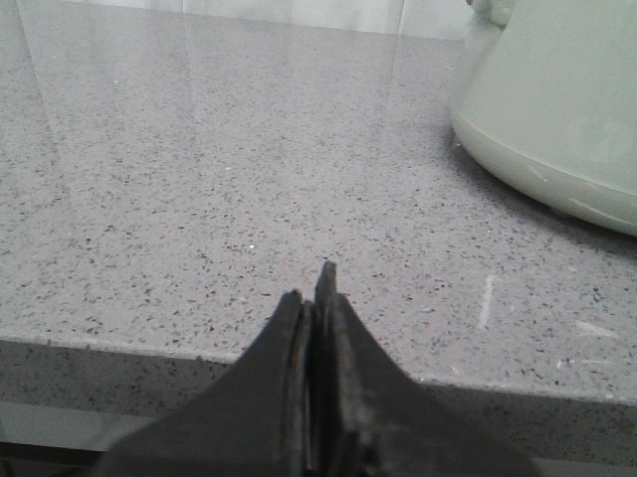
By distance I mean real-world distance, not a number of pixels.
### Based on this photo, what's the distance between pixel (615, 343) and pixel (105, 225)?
23.6 cm

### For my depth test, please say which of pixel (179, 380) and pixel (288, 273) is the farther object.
pixel (288, 273)

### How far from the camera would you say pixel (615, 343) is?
20.0 cm

